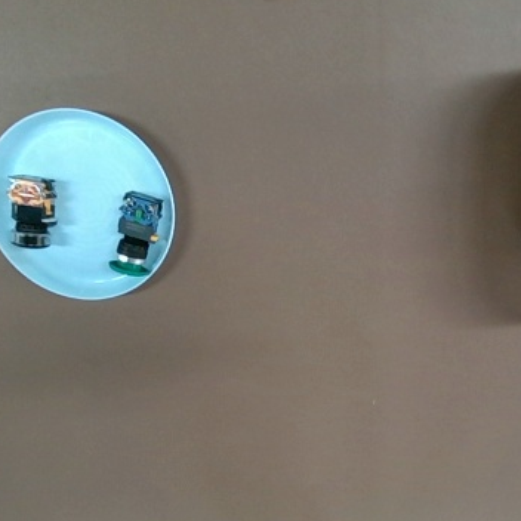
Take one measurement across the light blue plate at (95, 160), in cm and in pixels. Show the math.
Actual size ≈ 18.0 cm
Edge pixels: (15, 266), (140, 141)
Apparent size = √((140 − 15)² + (266 − 141)²) = 177 px
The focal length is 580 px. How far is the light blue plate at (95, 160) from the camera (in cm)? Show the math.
Depth = focal length × actual size / apparent size = 580 × 18.0 / 177 = 59.0 cm
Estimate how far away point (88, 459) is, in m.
0.668
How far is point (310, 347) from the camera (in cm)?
62.5
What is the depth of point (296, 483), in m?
0.686
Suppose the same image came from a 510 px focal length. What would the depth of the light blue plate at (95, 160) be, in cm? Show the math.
Depth = focal length × actual size / apparent size = 510 × 18.0 / 177 = 51.9 cm
